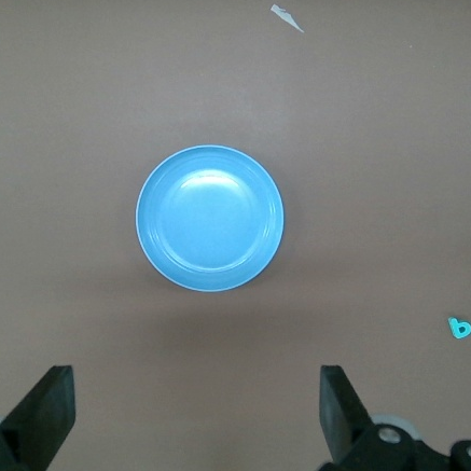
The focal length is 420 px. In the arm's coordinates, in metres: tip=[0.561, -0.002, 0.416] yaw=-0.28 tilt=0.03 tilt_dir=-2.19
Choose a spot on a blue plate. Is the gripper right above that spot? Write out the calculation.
Blue plate: at (210, 207)
Spot straight below the gripper: (220, 226)
Error right in the image ≈ -0.013 m
Error up in the image ≈ 0.026 m
Image right, in the arm's axes = (cos(yaw), sin(yaw)) = (cos(-0.28), sin(-0.28)) = (0.961, -0.276)
Image up, in the arm's axes = (-sin(yaw), cos(yaw)) = (0.276, 0.961)
Move = error right · image right + error up · image up = -0.013 · (0.961, -0.276) + 0.026 · (0.276, 0.961) = (-0.005, 0.029) m
Target = tip + move = (0.561, -0.002) + (-0.005, 0.029) = (0.556, 0.027) m
Length of the move = √((-0.005)² + 0.029²) = 0.029 m
Lined up (within 0.02 m)? 0.029 ≥ 0.02, so no
